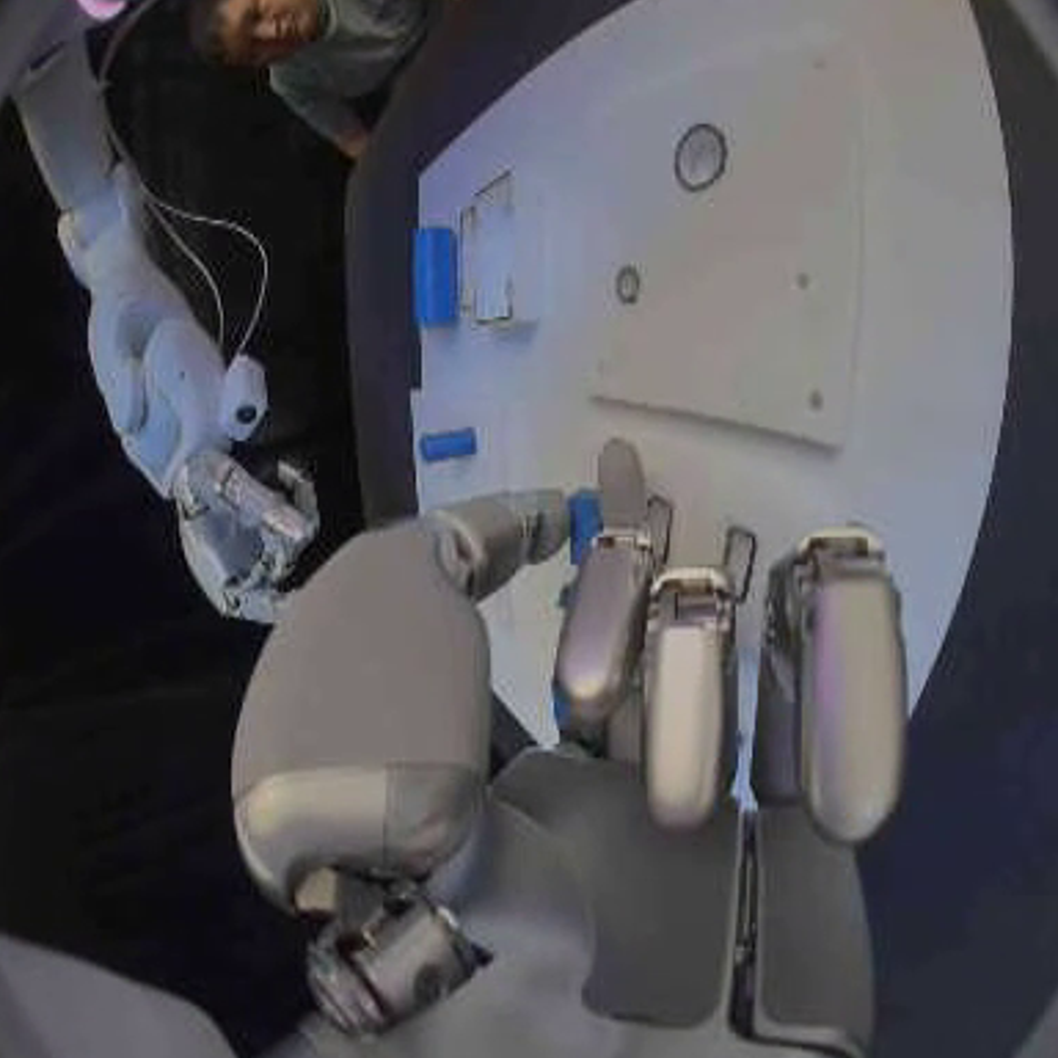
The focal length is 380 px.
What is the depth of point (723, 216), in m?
0.108
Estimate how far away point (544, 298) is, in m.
0.197
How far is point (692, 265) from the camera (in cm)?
12.2
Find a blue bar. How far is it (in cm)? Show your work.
Position in the image: (433, 249)
Edge pixels: (435, 227), (435, 326)
Size in the image = 326 - 227 = 99 px
Physical size: about 6.0 cm
Distance from the camera = focal length * physical size / size in the image = 380 * 6.0 / 99 = 23.0 cm
